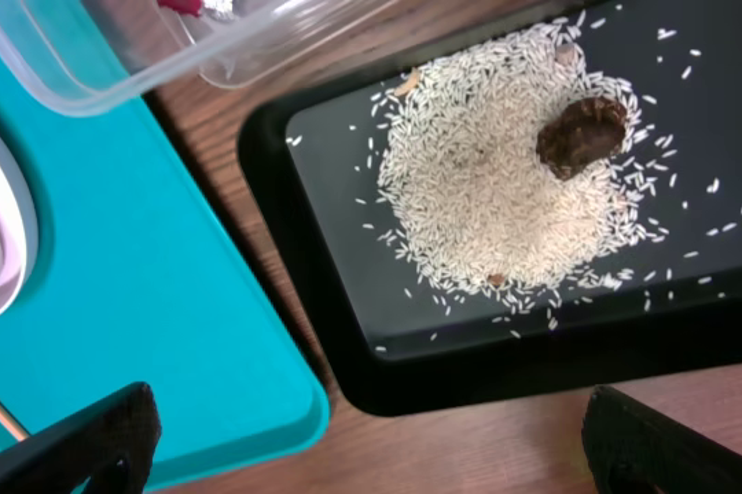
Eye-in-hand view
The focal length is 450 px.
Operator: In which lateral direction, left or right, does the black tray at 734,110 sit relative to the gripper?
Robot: right
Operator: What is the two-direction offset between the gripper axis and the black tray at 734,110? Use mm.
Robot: right by 170 mm, then up by 43 mm
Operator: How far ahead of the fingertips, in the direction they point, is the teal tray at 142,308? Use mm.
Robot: 188 mm
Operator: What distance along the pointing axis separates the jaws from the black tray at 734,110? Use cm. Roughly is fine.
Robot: 14 cm
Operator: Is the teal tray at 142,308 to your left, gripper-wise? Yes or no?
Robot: yes
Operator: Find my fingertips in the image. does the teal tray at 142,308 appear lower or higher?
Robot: higher
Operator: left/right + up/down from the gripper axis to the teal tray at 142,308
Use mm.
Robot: left by 158 mm, then down by 96 mm
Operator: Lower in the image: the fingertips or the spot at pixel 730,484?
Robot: the spot at pixel 730,484
